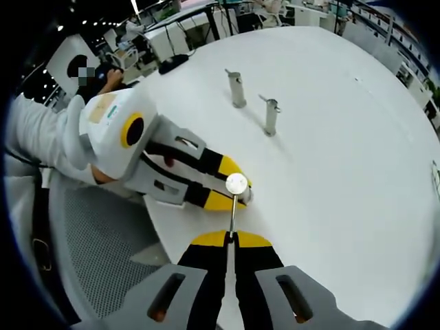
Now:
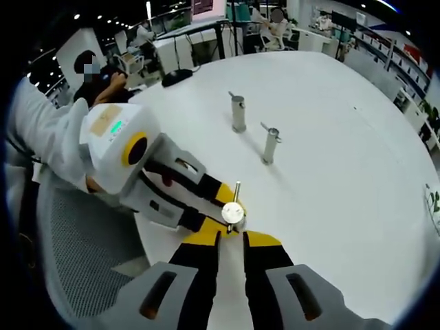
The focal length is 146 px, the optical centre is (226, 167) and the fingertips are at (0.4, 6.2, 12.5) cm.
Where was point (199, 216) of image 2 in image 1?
[204, 191]
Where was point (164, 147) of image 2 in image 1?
[163, 127]
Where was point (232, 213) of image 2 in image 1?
[236, 184]
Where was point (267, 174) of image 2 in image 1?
[269, 144]
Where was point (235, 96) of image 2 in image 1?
[231, 73]
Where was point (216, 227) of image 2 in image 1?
[221, 200]
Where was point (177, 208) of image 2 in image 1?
[181, 184]
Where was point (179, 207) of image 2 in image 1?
[183, 183]
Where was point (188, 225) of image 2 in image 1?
[193, 200]
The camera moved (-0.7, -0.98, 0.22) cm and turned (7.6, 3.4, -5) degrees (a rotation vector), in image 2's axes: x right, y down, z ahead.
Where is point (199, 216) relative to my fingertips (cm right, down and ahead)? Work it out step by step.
Same point in image 1: (204, 191)
Lens distortion: small
Without the rotation = (204, 191) rotated by (-7.6, -3.4, 5) degrees = (191, 209)
Parallax in x = 191 - 199 = -8 px, too small to triangulate
Estimated depth ≈ 13.6 cm
Right of the camera ≈ -2.6 cm
Down from the camera ≈ 4.9 cm
From the fingertips = (right, down, depth) - fingertips = (-2.6, 4.9, 13.6) - (0.4, 6.2, 12.5) = (-3.0, -1.3, 1.1) cm
Is that point where the fingertips would close? maybe
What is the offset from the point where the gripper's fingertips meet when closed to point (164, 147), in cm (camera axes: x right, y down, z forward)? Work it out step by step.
Same point in image 1: (163, 127)
Lens distortion: small
Without the rotation = (163, 127) rotated by (-7.6, -3.4, 5) degrees = (157, 141)
Parallax in x = 157 - 164 = -7 px, too small to triangulate
Estimated depth ≈ 13.9 cm
Right of the camera ≈ -6.4 cm
Down from the camera ≈ -2.0 cm
From the fingertips = (right, down, depth) - fingertips = (-6.4, -2.0, 13.9) - (0.4, 6.2, 12.5) = (-6.8, -8.2, 1.4) cm
Is that point where the fingertips would close? no
